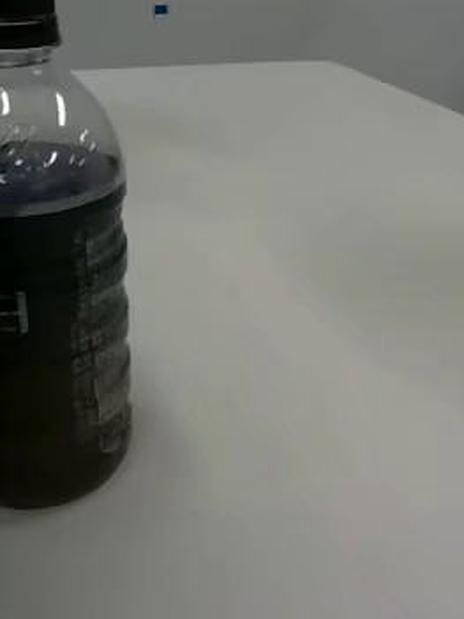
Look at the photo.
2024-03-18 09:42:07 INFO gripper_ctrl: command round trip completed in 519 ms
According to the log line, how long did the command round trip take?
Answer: 519 ms
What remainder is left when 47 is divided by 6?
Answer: Dividing 47 by 6 leaves a remainder of 5.
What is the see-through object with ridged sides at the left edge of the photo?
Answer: A plastic bottle
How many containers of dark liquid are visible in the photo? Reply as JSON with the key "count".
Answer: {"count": 1}
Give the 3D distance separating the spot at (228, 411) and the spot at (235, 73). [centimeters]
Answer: about 66.7 cm
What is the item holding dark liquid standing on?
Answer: It is standing on a pale, flat tabletop.
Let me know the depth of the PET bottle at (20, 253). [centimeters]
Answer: about 20.1 cm
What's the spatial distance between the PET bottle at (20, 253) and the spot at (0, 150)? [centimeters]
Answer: about 3.0 cm
